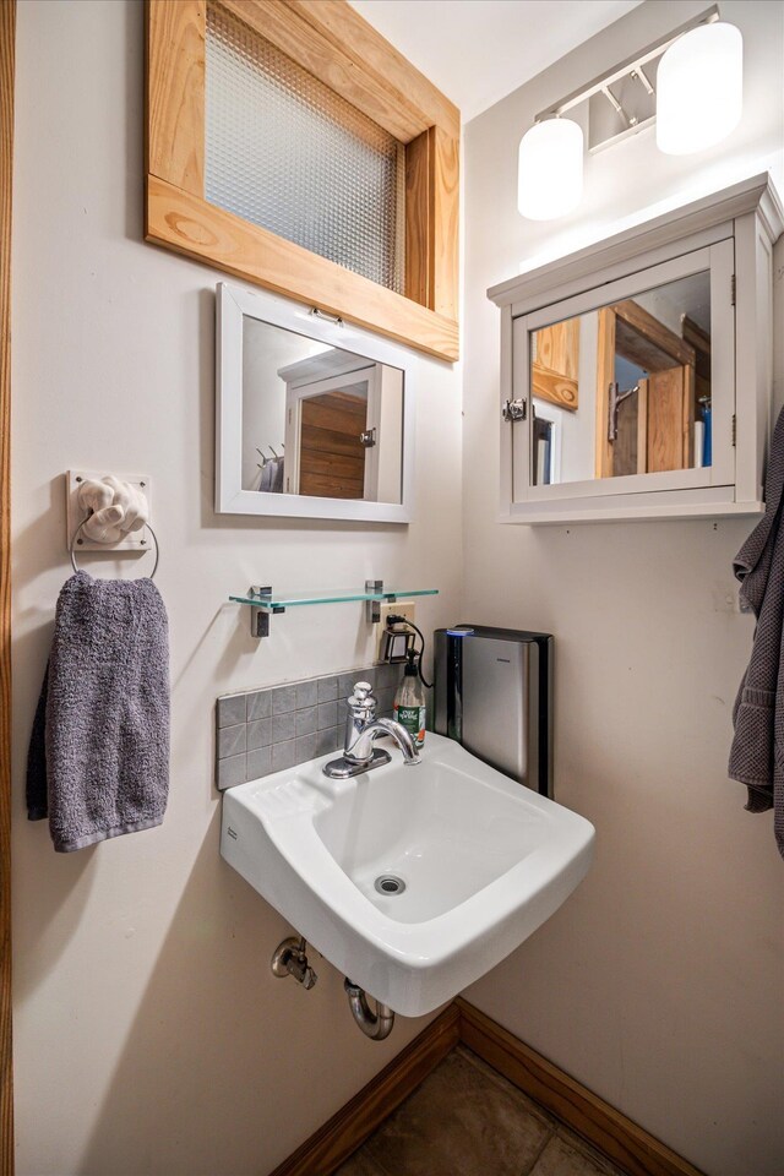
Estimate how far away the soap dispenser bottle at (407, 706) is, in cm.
119.2
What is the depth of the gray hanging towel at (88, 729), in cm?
74.9
